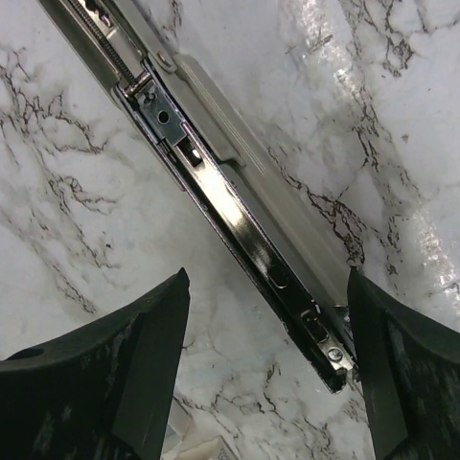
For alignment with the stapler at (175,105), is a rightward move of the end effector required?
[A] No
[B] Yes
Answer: A
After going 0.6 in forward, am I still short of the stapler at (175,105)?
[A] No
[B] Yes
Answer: B
